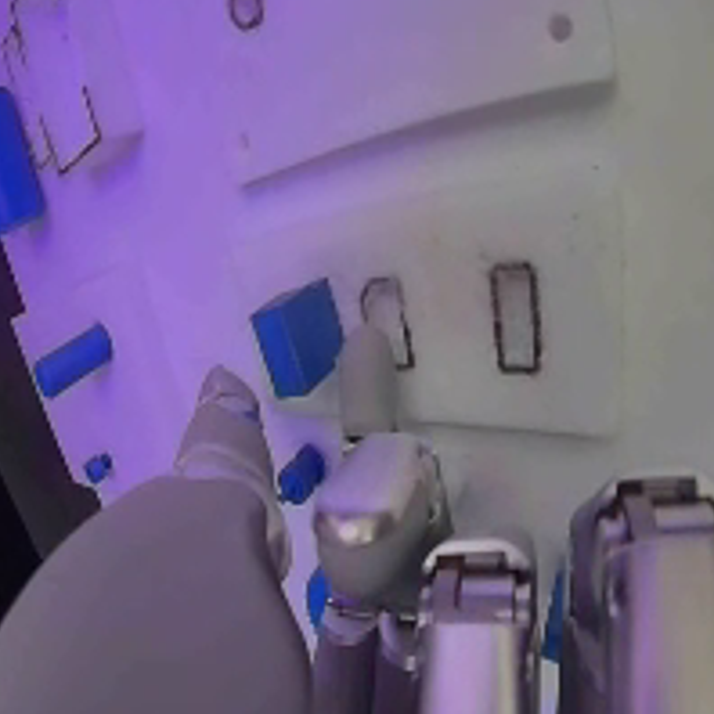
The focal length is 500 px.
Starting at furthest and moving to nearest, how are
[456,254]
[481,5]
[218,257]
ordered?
1. [218,257]
2. [456,254]
3. [481,5]

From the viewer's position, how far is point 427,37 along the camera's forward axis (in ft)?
0.365

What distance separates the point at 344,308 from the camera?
14.8cm

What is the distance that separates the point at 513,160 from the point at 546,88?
0.018 metres

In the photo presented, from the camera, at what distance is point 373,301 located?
14.2 centimetres

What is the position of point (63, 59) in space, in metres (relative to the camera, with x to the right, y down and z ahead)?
(-0.109, -0.100, 0.162)

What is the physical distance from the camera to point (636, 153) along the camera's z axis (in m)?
0.103

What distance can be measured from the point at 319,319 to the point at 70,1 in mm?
136

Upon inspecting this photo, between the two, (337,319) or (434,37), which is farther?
(337,319)

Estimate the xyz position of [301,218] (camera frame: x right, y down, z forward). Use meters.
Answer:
(-0.017, -0.035, 0.152)

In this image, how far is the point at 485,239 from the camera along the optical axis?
122mm

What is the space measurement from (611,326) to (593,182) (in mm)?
27

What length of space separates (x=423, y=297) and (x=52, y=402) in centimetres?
24.4

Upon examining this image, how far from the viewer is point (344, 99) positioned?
0.127 metres

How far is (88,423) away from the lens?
24.7 centimetres

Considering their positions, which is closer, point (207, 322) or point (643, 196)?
point (643, 196)

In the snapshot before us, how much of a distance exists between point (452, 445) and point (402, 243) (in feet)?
0.173

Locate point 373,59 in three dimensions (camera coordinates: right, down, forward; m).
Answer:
(0.005, -0.061, 0.119)

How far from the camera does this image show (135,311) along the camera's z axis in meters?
0.199

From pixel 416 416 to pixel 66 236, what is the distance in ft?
0.629

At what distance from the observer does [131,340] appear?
202 mm

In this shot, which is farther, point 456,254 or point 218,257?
point 218,257

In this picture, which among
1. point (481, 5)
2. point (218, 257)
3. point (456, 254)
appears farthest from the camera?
point (218, 257)
